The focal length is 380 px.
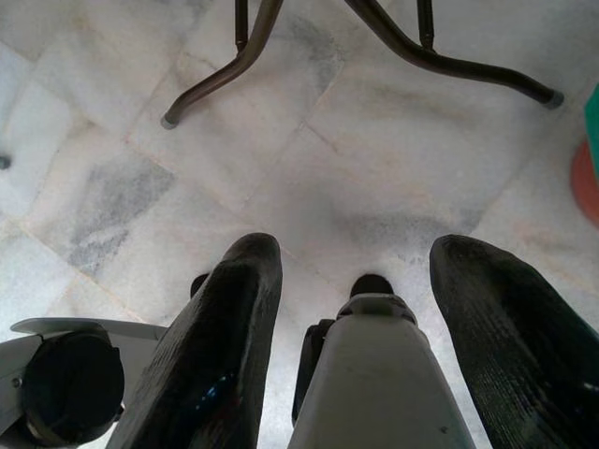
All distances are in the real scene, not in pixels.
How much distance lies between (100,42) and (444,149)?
0.687 m

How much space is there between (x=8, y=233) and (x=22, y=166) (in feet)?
0.447

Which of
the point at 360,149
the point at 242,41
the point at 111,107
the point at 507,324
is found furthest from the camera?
the point at 111,107

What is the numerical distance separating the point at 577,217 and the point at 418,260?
9.46 inches

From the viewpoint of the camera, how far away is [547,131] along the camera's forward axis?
1.891ft

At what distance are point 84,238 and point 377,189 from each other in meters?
0.551

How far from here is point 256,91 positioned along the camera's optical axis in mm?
666

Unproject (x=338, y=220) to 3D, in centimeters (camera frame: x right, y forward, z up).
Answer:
(6.4, 62.5, 0.3)

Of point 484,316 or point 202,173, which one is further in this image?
point 202,173

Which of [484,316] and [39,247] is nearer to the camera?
[484,316]

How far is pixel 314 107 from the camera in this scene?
64.5cm

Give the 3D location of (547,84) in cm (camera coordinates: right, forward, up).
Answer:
(38.3, 58.1, 21.3)

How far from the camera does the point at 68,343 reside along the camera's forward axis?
29.6 cm

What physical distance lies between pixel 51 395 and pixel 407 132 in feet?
1.849

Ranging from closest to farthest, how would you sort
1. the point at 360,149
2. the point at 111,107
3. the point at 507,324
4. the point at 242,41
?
the point at 507,324 < the point at 242,41 < the point at 360,149 < the point at 111,107

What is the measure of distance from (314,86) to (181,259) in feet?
1.254

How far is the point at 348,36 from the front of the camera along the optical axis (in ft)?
2.100

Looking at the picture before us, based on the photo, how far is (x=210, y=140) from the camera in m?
0.678

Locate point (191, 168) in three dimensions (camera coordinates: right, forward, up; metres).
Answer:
(-0.196, 0.681, 0.096)

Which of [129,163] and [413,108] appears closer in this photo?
[413,108]

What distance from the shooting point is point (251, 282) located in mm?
70

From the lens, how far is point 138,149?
0.706 m

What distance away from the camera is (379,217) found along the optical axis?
2.012ft
